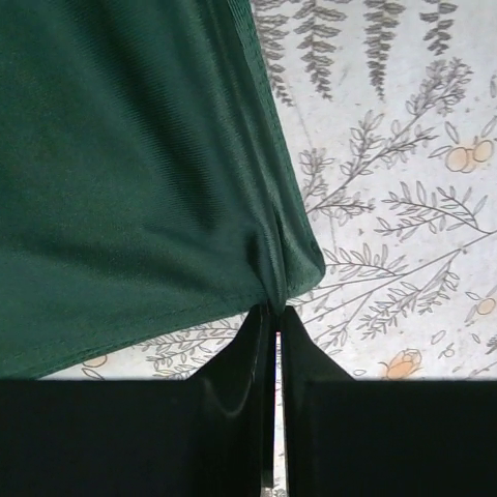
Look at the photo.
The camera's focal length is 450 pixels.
The lateral offset of the dark green satin-like cloth napkin at column 75, row 220 from the gripper fingertips is 0.062 meters left.
In camera coordinates, the dark green satin-like cloth napkin at column 75, row 220 has a depth of 0.136 meters.
